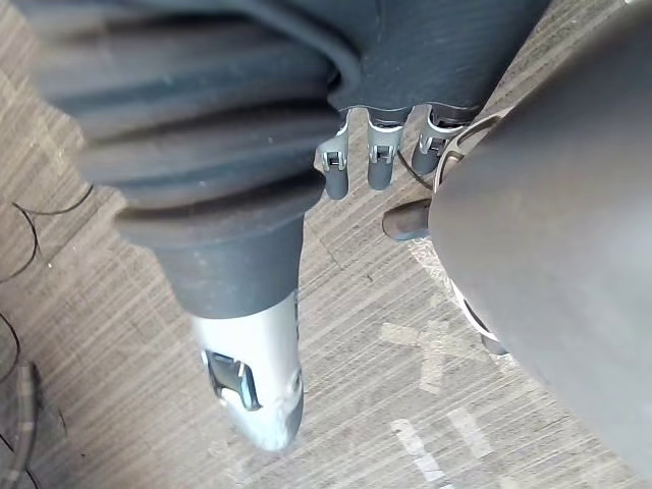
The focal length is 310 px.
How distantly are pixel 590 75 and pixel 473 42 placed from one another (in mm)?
26

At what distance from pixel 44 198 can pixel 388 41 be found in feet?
3.263

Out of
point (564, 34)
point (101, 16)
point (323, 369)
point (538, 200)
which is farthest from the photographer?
point (323, 369)

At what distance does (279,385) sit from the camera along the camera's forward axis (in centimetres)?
7.2

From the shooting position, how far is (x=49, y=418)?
0.881m

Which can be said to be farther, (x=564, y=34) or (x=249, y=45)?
(x=564, y=34)

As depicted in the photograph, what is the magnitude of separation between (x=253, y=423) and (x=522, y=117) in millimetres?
103

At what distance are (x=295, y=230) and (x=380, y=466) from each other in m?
0.815

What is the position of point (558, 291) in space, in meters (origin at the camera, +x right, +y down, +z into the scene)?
(0.053, 0.008, 0.068)

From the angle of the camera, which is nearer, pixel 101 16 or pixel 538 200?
pixel 101 16

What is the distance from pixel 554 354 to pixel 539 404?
72.2 cm

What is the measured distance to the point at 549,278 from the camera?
69mm

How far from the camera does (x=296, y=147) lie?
0.056 meters

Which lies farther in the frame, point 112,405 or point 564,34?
point 112,405

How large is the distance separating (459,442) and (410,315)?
300 millimetres

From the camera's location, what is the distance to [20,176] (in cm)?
77.2

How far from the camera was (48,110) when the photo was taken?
0.726 m

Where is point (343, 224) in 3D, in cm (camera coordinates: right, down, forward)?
(5.2, -6.5, 62.6)

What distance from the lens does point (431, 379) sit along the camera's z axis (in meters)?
0.648

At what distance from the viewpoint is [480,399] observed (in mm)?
636

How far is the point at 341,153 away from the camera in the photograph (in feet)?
0.575

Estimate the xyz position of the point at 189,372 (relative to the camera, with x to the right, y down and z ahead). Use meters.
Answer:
(-0.318, 0.287, 0.762)

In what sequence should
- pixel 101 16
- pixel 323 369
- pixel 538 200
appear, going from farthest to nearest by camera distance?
pixel 323 369 > pixel 538 200 > pixel 101 16
